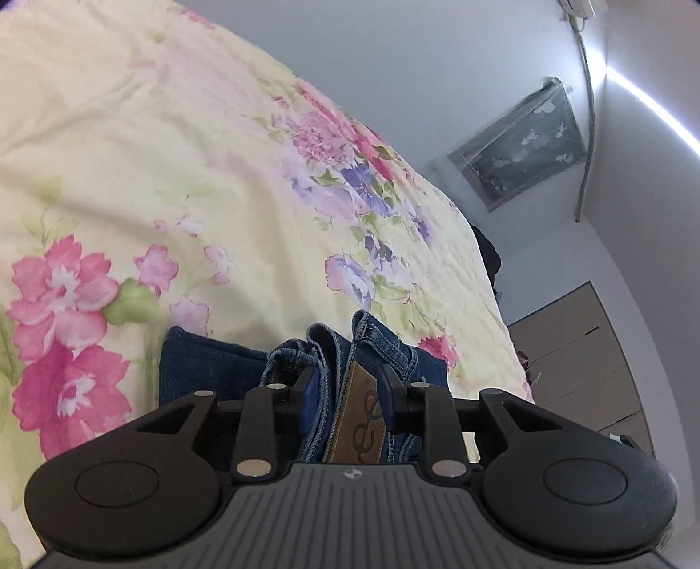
What's the camera's distance to the floral bedspread @ [128, 151]? Answer in cm. Tell me briefly. Answer: Its depth is about 20.0 centimetres.
is the point at [298, 57] further away than 200 centimetres from cam Answer: no
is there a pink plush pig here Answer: no
